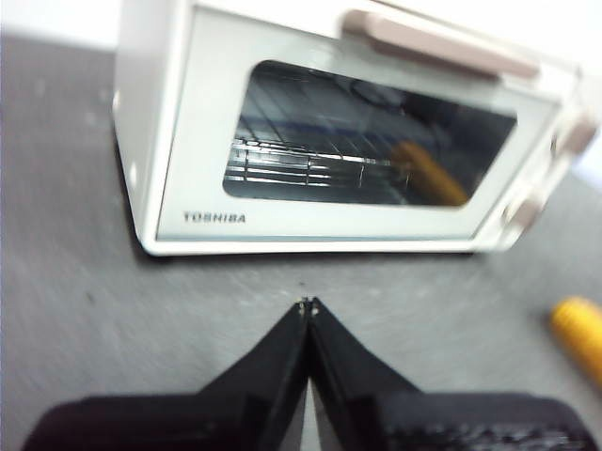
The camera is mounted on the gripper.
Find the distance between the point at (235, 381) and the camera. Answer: 0.083 m
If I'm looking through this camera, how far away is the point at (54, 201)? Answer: 0.308 m
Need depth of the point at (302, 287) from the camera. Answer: 0.322 m
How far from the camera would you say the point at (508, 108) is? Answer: 0.301 m
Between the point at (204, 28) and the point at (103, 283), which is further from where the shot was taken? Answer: the point at (103, 283)
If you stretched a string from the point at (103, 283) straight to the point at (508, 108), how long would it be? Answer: 0.293 m
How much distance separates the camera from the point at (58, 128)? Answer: 0.391 m
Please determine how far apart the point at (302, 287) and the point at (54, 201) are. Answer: 0.190 m
